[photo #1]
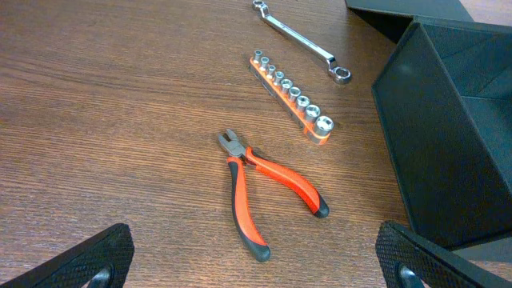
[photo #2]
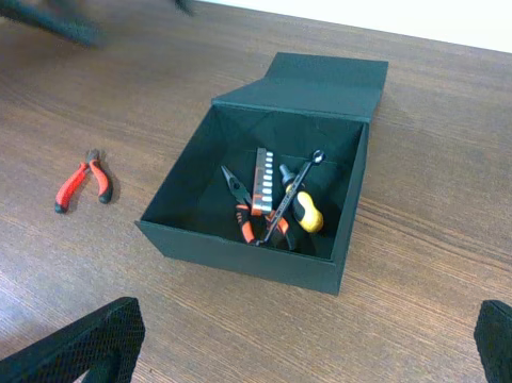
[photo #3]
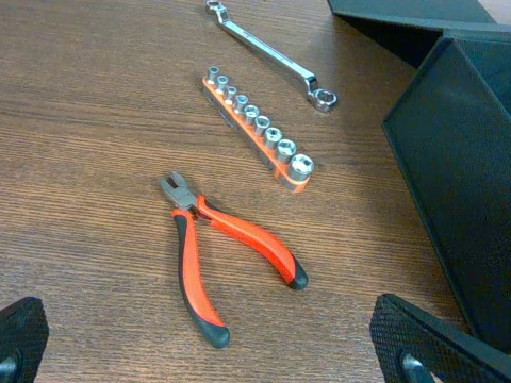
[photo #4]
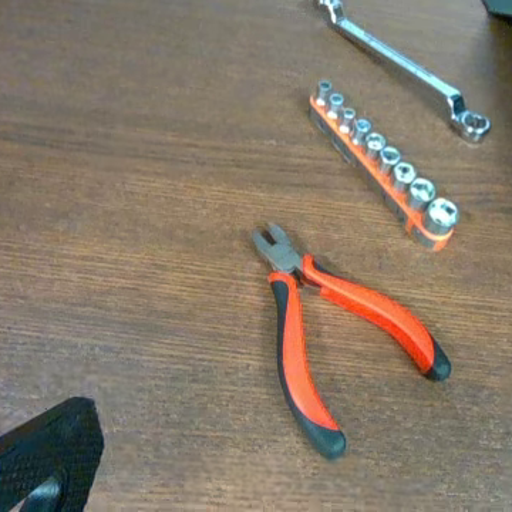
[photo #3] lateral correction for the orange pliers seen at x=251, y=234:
right
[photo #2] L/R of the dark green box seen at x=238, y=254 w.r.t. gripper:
left
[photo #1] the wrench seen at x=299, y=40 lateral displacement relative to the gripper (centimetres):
right 5.1
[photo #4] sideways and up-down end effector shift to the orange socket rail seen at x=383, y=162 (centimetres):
right 3.3, up 0.9
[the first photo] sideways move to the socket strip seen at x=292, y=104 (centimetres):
right 3.4
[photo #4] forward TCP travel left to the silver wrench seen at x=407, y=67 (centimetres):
25.7
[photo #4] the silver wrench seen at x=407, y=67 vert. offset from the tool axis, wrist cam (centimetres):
up 5.1
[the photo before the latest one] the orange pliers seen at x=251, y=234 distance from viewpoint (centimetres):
20.7
